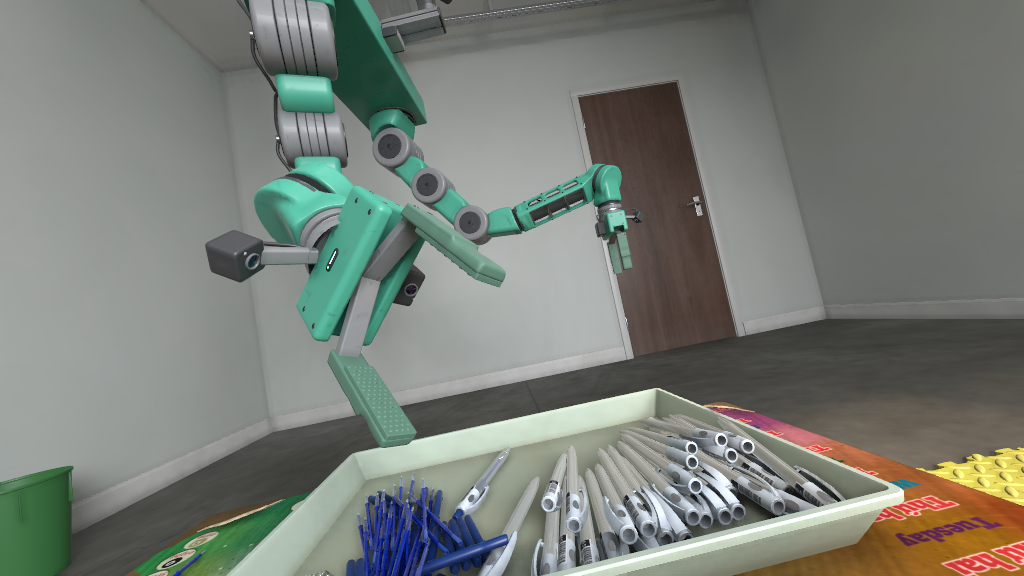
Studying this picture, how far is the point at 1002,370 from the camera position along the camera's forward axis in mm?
1170

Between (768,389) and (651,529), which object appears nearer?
(651,529)

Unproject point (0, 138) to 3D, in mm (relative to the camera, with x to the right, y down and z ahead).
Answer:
(-1845, -539, 1325)

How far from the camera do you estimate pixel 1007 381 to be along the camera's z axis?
3.555ft

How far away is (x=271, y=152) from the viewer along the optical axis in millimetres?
2649

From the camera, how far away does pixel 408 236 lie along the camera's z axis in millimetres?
263

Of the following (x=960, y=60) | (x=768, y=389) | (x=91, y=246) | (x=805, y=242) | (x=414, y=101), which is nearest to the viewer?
(x=414, y=101)

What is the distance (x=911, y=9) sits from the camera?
1.911m

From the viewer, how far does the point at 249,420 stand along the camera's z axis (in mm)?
2303

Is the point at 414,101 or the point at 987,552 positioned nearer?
the point at 987,552

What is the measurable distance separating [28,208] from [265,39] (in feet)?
5.316

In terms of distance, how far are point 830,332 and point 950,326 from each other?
477 mm

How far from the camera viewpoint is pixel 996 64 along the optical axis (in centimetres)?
165.1

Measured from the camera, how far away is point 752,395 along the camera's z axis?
1385 millimetres

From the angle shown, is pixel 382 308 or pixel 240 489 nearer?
pixel 382 308

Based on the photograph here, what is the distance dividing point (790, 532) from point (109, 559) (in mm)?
1696

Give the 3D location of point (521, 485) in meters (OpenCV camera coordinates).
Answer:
(0.008, 0.174, 0.324)

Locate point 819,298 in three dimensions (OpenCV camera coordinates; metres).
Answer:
(2.296, 0.078, 2.745)

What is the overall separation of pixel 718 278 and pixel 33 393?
353.8 cm

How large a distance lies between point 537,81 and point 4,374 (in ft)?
10.057

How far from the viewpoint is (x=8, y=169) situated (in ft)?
4.369

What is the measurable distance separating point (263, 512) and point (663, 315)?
2675 millimetres

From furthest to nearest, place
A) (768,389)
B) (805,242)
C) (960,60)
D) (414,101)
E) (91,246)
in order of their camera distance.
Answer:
(805,242) → (960,60) → (91,246) → (768,389) → (414,101)
